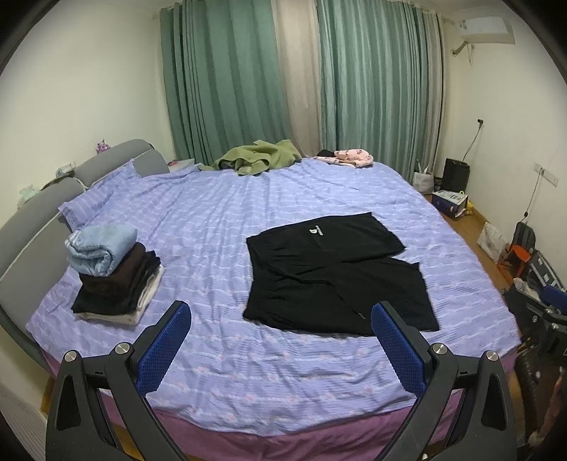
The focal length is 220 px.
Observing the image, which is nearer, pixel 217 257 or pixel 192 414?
pixel 192 414

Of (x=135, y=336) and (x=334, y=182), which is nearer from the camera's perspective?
(x=135, y=336)

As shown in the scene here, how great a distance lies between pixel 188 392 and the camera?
363 mm

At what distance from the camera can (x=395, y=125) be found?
199.4cm

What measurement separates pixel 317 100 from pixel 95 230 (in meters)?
2.256

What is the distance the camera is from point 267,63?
168.6 cm

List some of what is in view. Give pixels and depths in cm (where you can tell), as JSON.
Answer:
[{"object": "black pants", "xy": [333, 277], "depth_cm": 59.3}, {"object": "air conditioner", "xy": [486, 30]}, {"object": "wide bed", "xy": [220, 227], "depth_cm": 84.1}, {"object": "grey padded headboard", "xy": [32, 220]}, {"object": "crumpled green garment", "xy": [258, 161], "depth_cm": 136.4}]

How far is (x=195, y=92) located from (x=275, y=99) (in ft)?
2.921

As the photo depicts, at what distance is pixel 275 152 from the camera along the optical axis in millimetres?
1453

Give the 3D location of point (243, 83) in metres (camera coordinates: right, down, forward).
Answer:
(-0.387, -1.652, 1.822)

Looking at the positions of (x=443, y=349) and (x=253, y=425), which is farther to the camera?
(x=253, y=425)

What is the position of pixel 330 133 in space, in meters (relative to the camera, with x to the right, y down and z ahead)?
(0.543, -1.168, 2.119)

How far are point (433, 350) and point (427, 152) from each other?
2961mm

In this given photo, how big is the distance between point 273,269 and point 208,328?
0.814 feet

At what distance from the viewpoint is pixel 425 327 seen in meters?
0.429

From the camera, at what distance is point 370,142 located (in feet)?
6.980

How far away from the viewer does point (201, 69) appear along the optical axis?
168.7 centimetres

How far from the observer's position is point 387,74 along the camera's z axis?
1620mm
